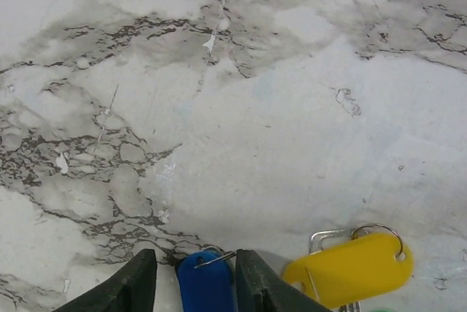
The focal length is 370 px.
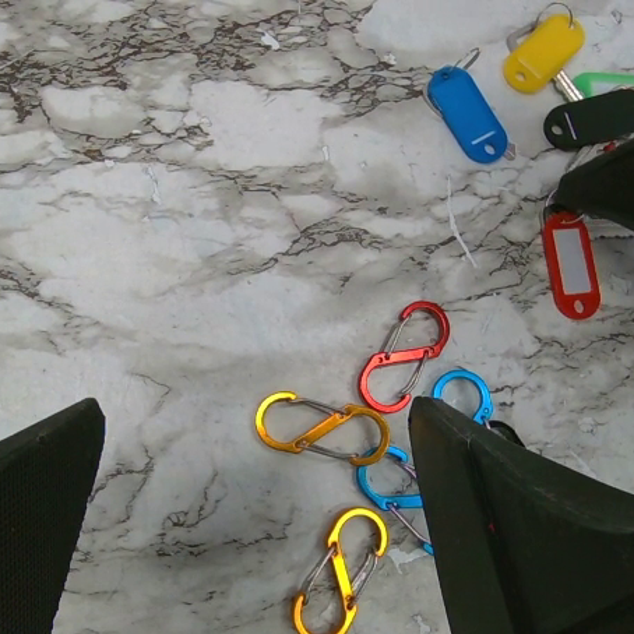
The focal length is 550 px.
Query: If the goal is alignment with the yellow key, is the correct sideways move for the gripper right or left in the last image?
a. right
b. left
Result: a
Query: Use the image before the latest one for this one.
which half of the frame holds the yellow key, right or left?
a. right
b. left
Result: a
